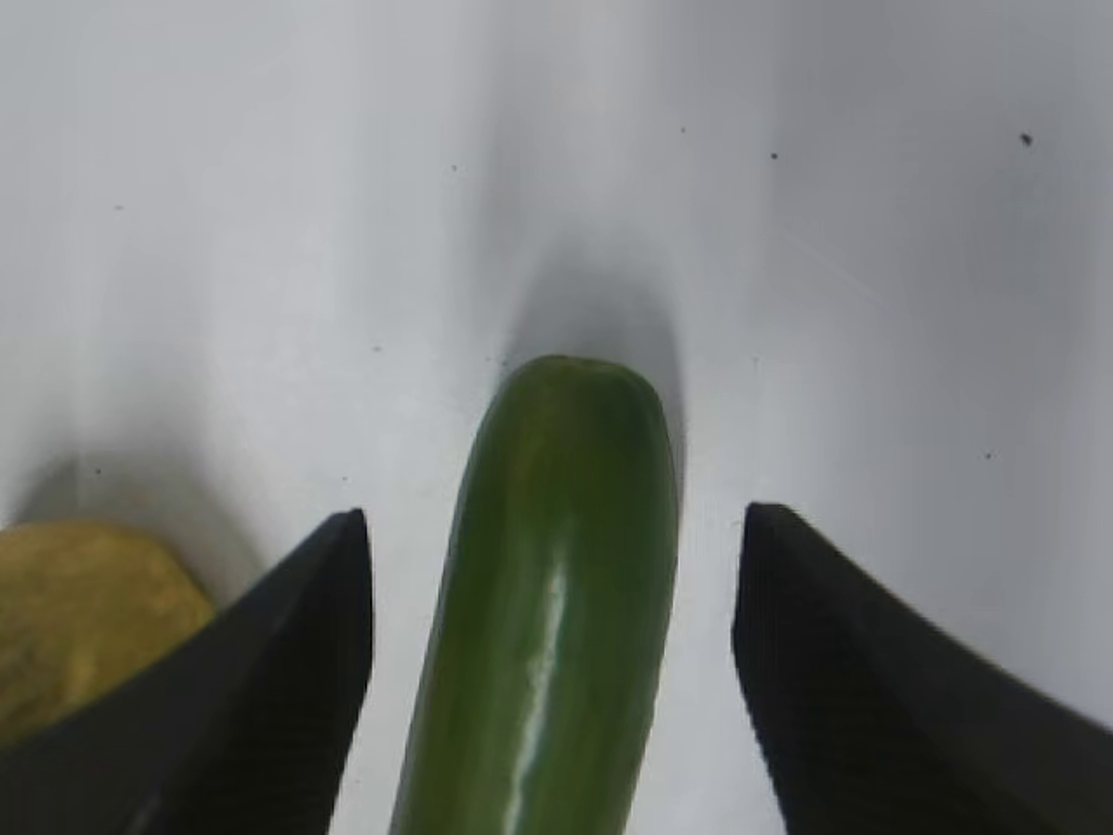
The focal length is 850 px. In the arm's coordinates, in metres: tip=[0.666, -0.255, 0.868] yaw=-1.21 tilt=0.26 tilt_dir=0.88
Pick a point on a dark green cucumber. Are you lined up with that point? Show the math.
Dark green cucumber: pixel (553, 607)
Going straight down, the gripper lands at: (570, 498)
Gap right in the picture ~ -0.003 m
Gap up in the picture ~ -0.019 m
Picture right, in the arm's axes = (cos(yaw), sin(yaw)) = (cos(-1.21), sin(-1.21)) = (0.353, -0.936)
Picture up, in the arm's axes = (-sin(yaw), cos(yaw)) = (0.936, 0.353)
Move = gap right * picture right + gap up * picture up = -0.003 * (0.353, -0.936) + (-0.019) * (0.936, 0.353) = (-0.019, -0.004) m
New position = tip + move = (0.666, -0.255) + (-0.019, -0.004) = (0.647, -0.259) m
Distance to move = sqrt((-0.019)**2 + (-0.004)**2) = 0.019 m
Lined up (within 0.02 m)? 0.019 < 0.02, so yes
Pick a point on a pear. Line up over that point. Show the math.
Pear: pixel (80, 620)
Going straight down, the gripper lands at: (570, 498)
Gap right in the picture ~ -0.090 m
Gap up in the picture ~ -0.025 m
Picture right, in the arm's axes = (cos(yaw), sin(yaw)) = (cos(-1.21), sin(-1.21)) = (0.353, -0.936)
Picture up, in the arm's axes = (-sin(yaw), cos(yaw)) = (0.936, 0.353)
Move = gap right * picture right + gap up * picture up = -0.090 * (0.353, -0.936) + (-0.025) * (0.936, 0.353) = (-0.055, 0.075) m
New position = tip + move = (0.666, -0.255) + (-0.055, 0.075) = (0.611, -0.180) m
Distance to move = sqrt((-0.055)**2 + 0.075**2) = 0.093 m
Lined up already (within 0.02 m)? 0.093 >= 0.02, so no
